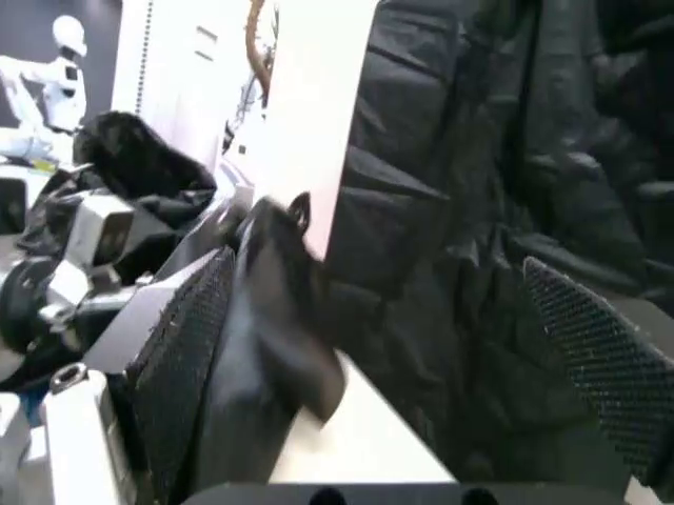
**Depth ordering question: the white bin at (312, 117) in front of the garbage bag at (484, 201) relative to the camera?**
no

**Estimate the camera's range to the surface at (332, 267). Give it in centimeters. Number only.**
40.2

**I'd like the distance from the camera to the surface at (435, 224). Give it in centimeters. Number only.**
37.7

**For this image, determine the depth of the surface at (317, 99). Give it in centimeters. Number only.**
62.5

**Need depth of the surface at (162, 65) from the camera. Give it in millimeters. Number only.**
1218

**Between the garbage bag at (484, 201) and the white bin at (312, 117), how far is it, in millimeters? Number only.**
370

